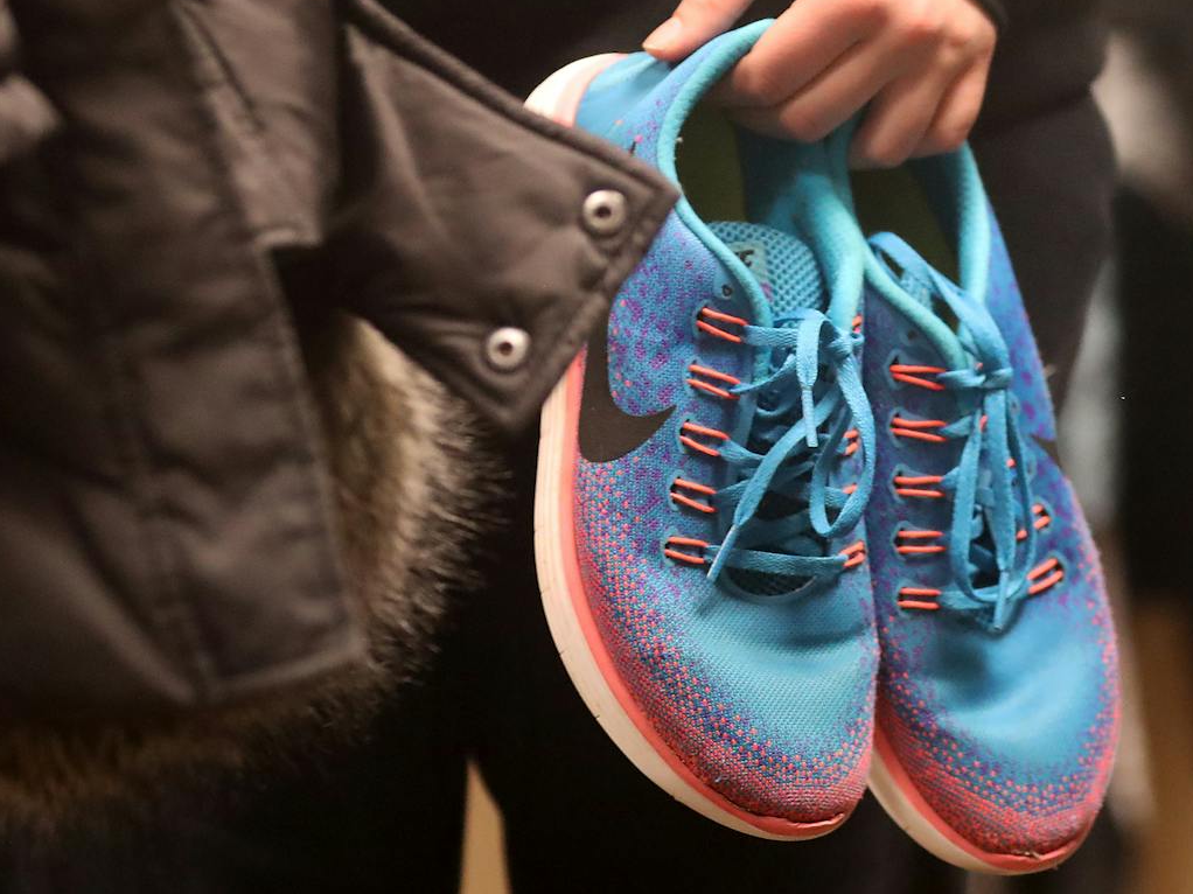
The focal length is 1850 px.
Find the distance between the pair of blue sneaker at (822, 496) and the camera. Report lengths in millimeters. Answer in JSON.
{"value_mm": 585}
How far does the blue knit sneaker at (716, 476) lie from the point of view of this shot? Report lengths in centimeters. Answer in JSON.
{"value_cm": 58.7}
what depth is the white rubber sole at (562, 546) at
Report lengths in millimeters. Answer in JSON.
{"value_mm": 576}
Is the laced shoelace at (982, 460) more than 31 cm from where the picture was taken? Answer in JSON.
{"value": true}
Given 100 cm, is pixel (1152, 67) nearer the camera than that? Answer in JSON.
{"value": true}
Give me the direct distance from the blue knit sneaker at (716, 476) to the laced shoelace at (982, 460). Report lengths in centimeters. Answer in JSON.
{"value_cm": 9.5}
